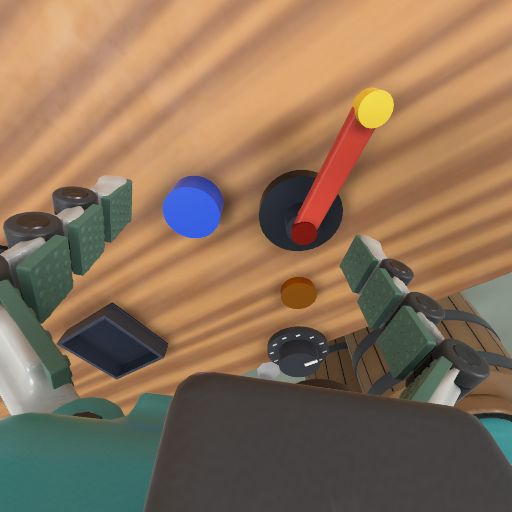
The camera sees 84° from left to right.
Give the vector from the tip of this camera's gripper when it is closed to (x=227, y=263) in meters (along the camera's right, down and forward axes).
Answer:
(-0.036, 0.026, 0.260)

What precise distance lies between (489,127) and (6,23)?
0.480 metres

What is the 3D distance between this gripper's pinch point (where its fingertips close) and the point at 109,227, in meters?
0.064

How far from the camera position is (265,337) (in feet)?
1.652

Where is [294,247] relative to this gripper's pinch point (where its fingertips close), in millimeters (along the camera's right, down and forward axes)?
(55, 4, 214)

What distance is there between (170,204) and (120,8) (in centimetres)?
17.6

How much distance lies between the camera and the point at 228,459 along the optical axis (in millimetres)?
19

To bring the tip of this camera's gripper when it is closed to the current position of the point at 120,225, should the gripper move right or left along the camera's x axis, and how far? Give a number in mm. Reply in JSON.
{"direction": "left", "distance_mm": 58}

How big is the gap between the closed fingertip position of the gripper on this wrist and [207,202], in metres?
0.179

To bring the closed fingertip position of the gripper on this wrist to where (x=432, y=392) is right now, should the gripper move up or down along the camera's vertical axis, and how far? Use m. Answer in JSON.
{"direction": "down", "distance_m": 0.052}

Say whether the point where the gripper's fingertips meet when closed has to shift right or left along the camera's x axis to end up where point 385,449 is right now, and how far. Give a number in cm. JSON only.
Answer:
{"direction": "right", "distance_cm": 1.6}

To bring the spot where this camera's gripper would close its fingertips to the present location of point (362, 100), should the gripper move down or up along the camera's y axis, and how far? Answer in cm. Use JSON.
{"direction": "up", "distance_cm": 10.9}

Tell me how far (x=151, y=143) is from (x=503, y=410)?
84.2 cm

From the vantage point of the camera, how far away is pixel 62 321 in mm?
493

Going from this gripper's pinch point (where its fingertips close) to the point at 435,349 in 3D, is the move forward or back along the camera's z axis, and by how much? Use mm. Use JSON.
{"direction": "back", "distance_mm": 53}

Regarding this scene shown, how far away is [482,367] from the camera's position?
0.088 meters

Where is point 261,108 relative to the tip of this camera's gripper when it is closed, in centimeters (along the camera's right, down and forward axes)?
(1.1, -13.7, 14.1)

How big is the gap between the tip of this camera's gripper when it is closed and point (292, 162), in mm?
201

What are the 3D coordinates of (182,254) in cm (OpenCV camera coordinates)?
(-10.5, -0.2, 40.1)

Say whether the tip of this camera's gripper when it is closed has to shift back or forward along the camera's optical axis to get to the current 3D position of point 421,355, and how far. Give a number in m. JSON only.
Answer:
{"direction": "back", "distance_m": 0.052}
